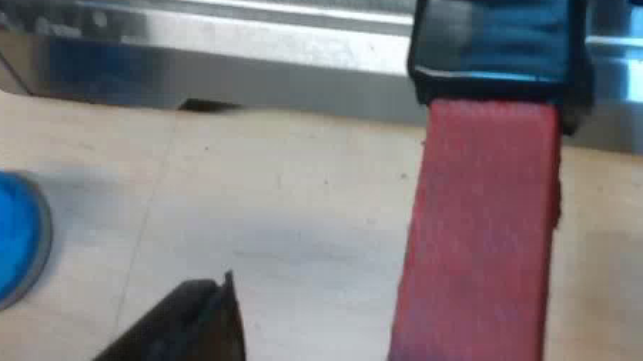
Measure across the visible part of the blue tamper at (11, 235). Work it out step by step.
Physical size: about 4.6 cm
Edges: (11, 171), (11, 303)
Size in the image = 303 - 171 = 132 px
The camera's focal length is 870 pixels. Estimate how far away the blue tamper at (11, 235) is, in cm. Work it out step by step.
Depth = focal length * physical size / size in the image = 870 * 4.6 / 132 = 30.3 cm
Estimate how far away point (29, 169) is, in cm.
32.1
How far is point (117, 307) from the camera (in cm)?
29.5
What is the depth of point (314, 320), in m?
0.281
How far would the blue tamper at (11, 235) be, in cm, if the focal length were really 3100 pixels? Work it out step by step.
Depth = focal length * physical size / size in the image = 3100 * 4.6 / 132 = 108.0 cm
